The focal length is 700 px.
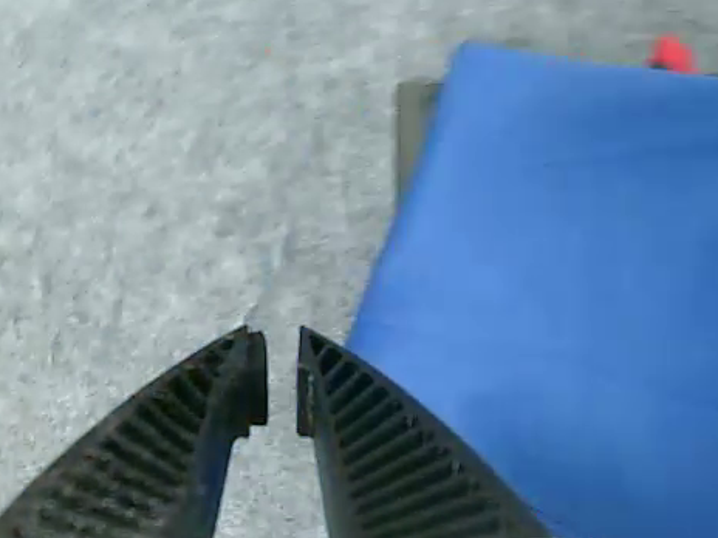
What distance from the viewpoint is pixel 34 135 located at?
0.27m

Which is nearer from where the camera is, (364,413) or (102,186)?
(364,413)

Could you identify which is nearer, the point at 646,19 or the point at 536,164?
the point at 536,164

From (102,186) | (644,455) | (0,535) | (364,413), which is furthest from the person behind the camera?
(102,186)

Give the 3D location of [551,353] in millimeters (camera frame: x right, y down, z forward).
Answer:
(57, 25, 214)

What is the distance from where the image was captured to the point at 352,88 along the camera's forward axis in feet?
0.90

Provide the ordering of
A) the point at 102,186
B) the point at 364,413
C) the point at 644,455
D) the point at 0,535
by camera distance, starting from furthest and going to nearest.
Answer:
the point at 102,186, the point at 644,455, the point at 364,413, the point at 0,535

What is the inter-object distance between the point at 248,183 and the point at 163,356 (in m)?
0.08

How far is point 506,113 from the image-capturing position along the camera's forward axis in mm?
223

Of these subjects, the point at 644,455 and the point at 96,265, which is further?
the point at 96,265

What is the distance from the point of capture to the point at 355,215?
277mm

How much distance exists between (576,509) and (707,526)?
3.6cm

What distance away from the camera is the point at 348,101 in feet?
0.90

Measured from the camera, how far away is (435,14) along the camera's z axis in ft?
0.90

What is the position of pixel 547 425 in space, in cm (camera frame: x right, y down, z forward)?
(5.5, 4.6, 21.1)

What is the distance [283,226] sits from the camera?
0.908 feet

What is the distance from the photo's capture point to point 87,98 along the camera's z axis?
271mm

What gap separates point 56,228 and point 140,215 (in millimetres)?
34

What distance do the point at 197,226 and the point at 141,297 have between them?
0.04 metres

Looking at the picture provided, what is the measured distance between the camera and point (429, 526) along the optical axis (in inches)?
3.53

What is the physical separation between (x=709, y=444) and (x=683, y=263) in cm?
5.2

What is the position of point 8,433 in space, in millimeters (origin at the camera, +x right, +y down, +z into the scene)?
(-142, 67, 279)

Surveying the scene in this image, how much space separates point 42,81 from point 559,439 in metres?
0.23
